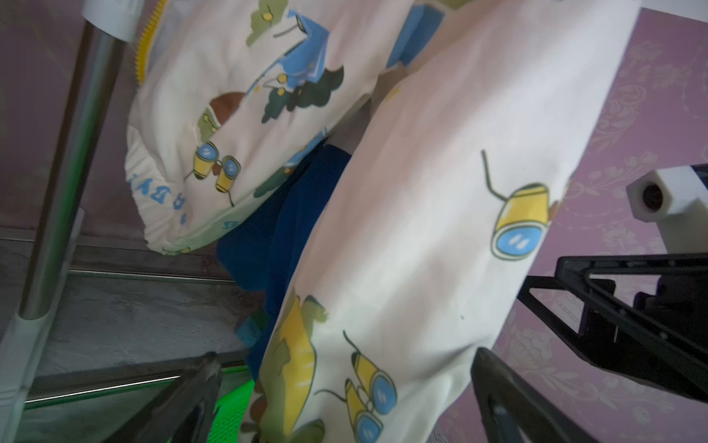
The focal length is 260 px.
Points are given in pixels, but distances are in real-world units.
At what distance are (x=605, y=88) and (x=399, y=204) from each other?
2.57 inches

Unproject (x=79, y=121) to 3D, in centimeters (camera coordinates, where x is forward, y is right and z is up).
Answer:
(18.7, -20.8, 7.1)

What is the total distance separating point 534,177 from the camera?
3.19 inches

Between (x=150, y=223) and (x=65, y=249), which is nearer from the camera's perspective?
(x=150, y=223)

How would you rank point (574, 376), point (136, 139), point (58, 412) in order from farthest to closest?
1. point (574, 376)
2. point (58, 412)
3. point (136, 139)

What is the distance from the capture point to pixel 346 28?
150 millimetres

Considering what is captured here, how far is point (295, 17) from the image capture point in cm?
16.4

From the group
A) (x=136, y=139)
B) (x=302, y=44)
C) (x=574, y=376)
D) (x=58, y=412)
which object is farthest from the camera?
(x=574, y=376)

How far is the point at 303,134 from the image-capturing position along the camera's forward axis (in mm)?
166

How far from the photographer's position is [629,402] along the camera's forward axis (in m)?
0.50

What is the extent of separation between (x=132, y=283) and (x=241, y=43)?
434 millimetres

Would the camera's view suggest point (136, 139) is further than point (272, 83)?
Yes

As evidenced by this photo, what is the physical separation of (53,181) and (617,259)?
0.40 meters

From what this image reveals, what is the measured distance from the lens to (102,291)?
381 millimetres

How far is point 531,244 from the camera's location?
0.286 feet

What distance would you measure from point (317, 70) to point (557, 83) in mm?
128

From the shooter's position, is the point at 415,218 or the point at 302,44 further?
the point at 302,44

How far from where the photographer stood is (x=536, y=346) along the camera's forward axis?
0.60m

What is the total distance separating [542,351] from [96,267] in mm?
877

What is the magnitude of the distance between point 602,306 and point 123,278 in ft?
1.90

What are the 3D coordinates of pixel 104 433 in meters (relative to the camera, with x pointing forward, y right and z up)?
(0.290, -0.285, -0.226)

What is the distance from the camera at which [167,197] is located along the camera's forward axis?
7.98 inches

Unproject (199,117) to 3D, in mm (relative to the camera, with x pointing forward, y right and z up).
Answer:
(187, -115, 73)
